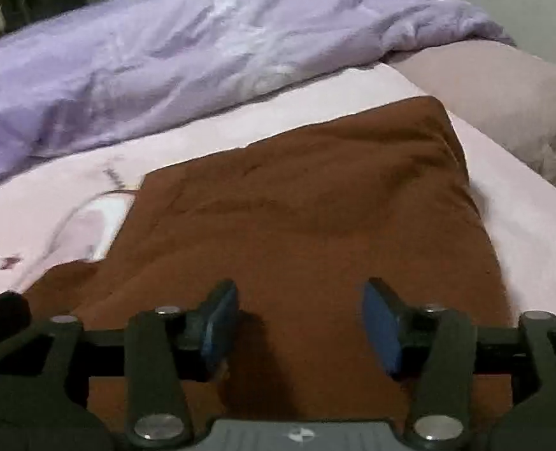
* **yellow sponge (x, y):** no yellow sponge in this image
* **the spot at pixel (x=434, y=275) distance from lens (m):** 0.17
